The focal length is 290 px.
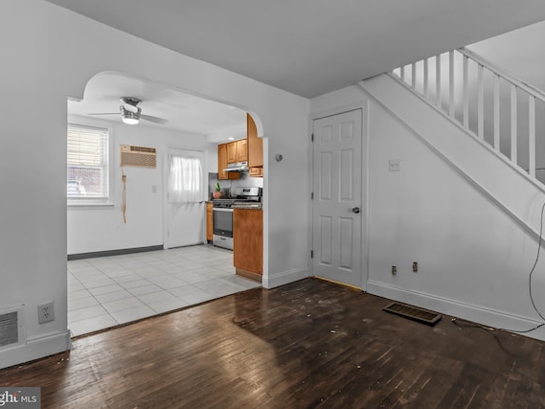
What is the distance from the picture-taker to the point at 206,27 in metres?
2.30

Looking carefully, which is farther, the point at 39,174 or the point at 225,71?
the point at 225,71

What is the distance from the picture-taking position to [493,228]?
2.46 m

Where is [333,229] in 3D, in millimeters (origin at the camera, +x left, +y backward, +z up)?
(-808, -3712, -327)

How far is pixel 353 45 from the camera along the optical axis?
2532 millimetres

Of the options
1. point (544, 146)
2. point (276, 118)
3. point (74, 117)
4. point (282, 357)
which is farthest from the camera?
point (74, 117)

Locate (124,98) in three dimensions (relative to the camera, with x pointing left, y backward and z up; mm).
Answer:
(2060, -4058, 1489)

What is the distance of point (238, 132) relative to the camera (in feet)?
19.7

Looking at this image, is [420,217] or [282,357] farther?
[420,217]

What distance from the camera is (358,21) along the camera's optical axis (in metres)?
2.18

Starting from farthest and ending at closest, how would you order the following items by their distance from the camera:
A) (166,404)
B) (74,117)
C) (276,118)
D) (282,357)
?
(74,117)
(276,118)
(282,357)
(166,404)

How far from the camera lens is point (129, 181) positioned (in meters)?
5.63

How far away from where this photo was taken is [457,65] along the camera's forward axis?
3087mm

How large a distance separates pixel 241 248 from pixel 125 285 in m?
1.53

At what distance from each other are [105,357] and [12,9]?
7.96ft

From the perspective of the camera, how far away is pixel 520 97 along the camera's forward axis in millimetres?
2704

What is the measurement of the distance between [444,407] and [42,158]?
298 cm

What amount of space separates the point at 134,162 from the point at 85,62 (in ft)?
12.2

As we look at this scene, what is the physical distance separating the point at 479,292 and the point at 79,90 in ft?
12.2

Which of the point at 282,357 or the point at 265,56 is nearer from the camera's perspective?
the point at 282,357

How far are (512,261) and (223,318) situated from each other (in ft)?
8.49

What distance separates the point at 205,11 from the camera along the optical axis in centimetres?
211

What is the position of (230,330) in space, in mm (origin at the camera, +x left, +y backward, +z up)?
(354, -2431, -1074)
